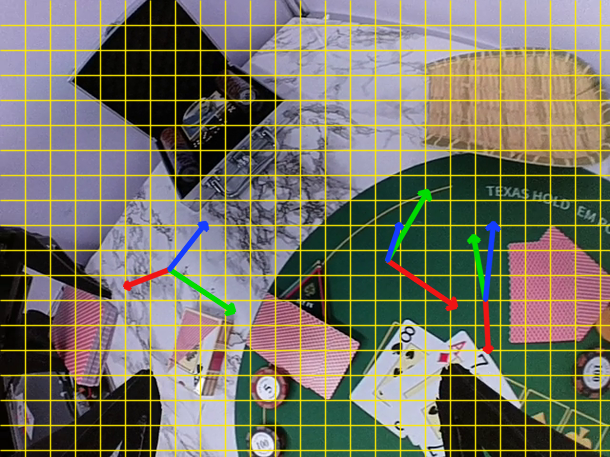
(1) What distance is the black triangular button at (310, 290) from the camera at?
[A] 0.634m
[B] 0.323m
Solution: [B]
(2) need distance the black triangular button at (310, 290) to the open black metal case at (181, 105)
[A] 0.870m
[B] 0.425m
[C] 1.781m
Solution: [B]
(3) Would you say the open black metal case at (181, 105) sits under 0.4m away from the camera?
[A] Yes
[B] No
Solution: [B]
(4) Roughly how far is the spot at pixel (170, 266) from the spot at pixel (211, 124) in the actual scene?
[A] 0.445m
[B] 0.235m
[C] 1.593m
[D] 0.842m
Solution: [B]
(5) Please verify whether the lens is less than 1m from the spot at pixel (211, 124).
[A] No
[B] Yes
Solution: [B]
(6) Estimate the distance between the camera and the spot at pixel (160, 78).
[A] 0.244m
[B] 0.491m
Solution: [B]
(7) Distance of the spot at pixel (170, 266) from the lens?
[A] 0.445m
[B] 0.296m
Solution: [A]
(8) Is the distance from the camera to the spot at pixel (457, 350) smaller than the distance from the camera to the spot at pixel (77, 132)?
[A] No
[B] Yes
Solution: [B]
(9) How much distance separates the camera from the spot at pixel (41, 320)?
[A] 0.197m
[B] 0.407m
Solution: [A]
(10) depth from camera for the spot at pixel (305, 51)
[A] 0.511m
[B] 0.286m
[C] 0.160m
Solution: [A]
